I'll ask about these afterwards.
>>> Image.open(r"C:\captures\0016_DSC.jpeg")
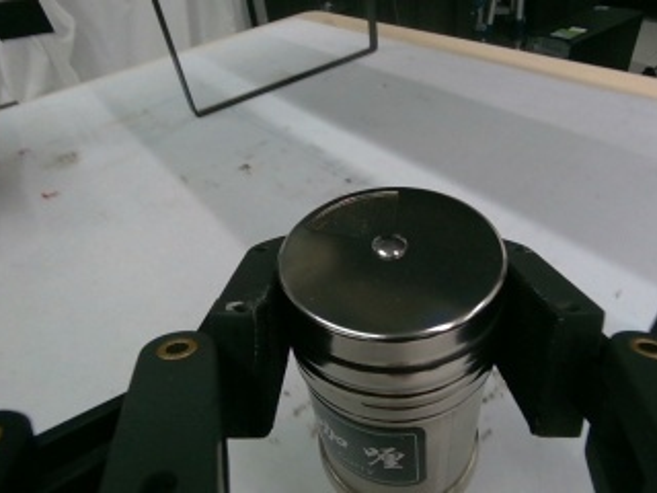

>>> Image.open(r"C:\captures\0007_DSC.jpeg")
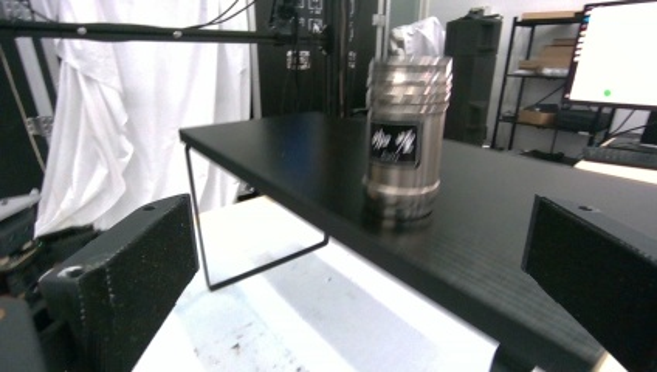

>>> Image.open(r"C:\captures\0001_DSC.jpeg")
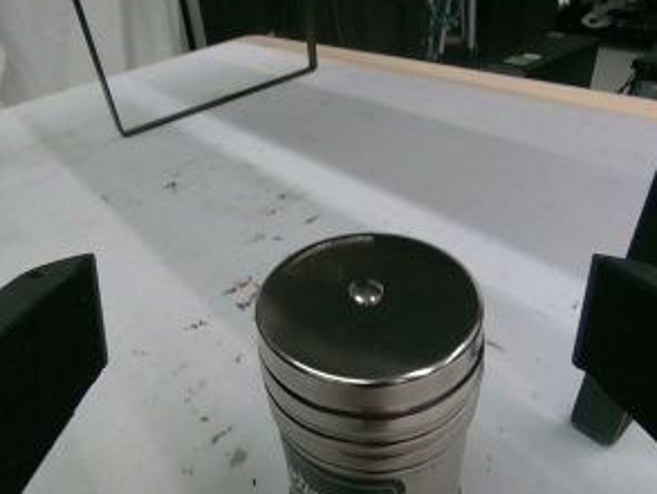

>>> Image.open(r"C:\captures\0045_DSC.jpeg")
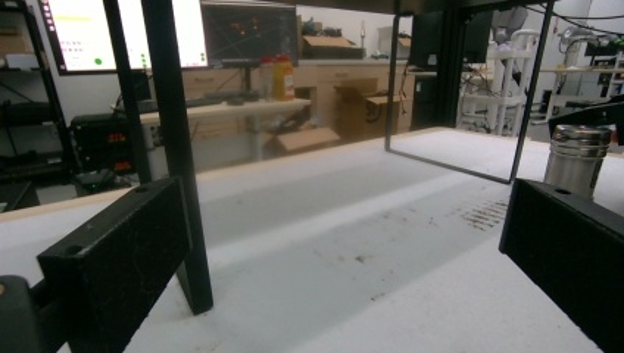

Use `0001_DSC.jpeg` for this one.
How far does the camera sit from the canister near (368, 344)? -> The camera depth at the canister near (368, 344) is 0.078 m.
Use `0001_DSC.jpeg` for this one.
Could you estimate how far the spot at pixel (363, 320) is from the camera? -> In camera coordinates, the spot at pixel (363, 320) has a depth of 0.082 m.
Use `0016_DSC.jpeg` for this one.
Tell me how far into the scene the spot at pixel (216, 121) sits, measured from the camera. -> The depth of the spot at pixel (216, 121) is 0.374 m.
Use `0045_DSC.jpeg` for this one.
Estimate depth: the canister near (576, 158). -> Seen from the camera, the canister near (576, 158) lies at a depth of 0.288 m.
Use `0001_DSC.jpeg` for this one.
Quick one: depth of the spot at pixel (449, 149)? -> From the lens, the spot at pixel (449, 149) is about 0.311 m away.
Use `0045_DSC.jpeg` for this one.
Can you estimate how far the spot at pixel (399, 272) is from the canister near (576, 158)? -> Measured in 3D, the distance from the canister near (576, 158) to the spot at pixel (399, 272) is 0.208 m.
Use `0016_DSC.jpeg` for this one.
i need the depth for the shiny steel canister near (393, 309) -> The image puts the shiny steel canister near (393, 309) at a depth of 0.058 m.
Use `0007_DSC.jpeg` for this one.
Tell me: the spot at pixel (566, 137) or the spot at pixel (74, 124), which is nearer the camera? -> Comparing how far the spot at pixel (566, 137) and the spot at pixel (74, 124) are from the camera, the nearer is the spot at pixel (74, 124).
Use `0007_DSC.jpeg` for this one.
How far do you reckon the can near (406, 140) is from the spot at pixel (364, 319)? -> As the crow flies, the can near (406, 140) to the spot at pixel (364, 319) is 0.304 m.
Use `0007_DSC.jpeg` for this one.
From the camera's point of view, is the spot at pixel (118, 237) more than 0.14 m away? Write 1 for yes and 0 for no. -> 0
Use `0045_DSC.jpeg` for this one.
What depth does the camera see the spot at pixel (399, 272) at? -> The distance between the lens and the spot at pixel (399, 272) is 0.224 m.
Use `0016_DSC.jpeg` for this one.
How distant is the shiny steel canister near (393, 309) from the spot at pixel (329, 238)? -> The spot at pixel (329, 238) and the shiny steel canister near (393, 309) are 0.018 m apart.
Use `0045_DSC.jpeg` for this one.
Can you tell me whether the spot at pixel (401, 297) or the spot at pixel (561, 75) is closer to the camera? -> Weighing the spot at pixel (401, 297) against the spot at pixel (561, 75) for camera distance, the nearer is the spot at pixel (401, 297).
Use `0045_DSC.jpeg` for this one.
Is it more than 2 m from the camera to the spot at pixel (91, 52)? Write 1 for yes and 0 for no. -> 0
